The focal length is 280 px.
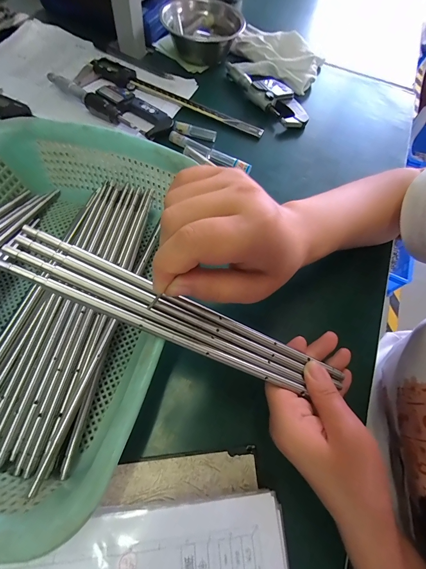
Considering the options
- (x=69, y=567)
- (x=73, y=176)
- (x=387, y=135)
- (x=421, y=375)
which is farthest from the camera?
(x=387, y=135)

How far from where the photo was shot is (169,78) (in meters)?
0.421

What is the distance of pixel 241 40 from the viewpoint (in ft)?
1.509

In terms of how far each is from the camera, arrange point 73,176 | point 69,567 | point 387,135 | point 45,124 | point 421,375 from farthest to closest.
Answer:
point 387,135, point 73,176, point 45,124, point 421,375, point 69,567

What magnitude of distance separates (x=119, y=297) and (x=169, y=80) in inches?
15.55

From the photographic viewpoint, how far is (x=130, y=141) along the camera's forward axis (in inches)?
10.32

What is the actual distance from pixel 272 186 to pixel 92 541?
0.376 meters

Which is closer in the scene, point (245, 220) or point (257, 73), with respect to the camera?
point (245, 220)

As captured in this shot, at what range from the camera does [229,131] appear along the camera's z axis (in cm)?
38.8

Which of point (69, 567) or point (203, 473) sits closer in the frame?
point (69, 567)

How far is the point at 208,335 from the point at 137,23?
471mm

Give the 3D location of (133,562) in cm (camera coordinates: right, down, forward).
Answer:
(-4.8, 16.8, 17.0)

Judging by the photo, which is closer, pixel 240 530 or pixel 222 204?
pixel 222 204

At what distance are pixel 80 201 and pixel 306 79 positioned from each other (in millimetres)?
384

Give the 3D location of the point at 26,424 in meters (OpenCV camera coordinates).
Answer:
(-0.137, 0.102, 0.205)

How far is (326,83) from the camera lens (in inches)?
18.45

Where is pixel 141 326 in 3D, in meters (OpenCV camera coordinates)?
(-0.046, 0.027, 0.179)

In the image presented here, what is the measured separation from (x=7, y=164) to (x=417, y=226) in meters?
0.372

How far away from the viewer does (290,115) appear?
399 millimetres

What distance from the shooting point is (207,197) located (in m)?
0.148

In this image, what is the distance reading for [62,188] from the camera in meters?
0.313

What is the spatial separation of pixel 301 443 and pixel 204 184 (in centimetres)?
17.3

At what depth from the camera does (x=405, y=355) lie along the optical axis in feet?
0.761
